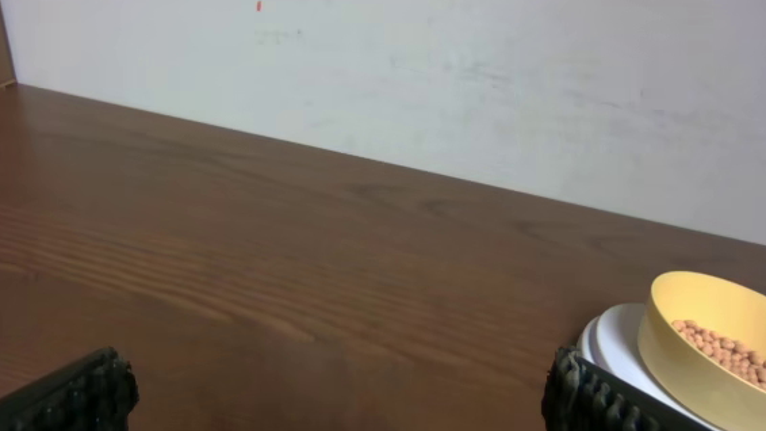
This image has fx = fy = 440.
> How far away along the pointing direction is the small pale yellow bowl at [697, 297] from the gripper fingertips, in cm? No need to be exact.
19 cm.
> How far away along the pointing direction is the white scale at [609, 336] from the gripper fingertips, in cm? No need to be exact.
18 cm.
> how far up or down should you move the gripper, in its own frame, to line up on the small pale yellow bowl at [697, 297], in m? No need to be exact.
Down 0.12 m.
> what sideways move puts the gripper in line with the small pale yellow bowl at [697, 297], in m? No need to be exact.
Right 0.26 m.
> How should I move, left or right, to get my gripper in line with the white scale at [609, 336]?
Right.
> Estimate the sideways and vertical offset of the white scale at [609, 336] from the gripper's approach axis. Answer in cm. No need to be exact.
Right 19 cm and down 14 cm.
